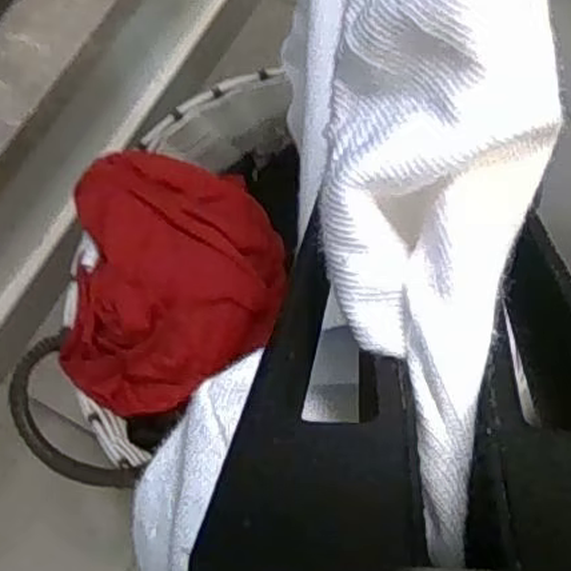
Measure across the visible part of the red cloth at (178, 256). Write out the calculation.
Actual size ≈ 19.4 cm
Edges: (164, 411), (187, 164)
Apparent size = sqrt((187 - 164)^2 + (411 - 164)^2) = 248 px
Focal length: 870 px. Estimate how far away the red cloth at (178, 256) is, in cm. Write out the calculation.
Depth = focal length * actual size / apparent size = 870 * 19.4 / 248 = 68.1 cm
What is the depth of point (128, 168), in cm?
68.7
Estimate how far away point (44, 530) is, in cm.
94.0
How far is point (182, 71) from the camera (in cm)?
108.7
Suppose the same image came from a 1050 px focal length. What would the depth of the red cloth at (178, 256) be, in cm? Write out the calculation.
Depth = focal length * actual size / apparent size = 1050 * 19.4 / 248 = 82.1 cm
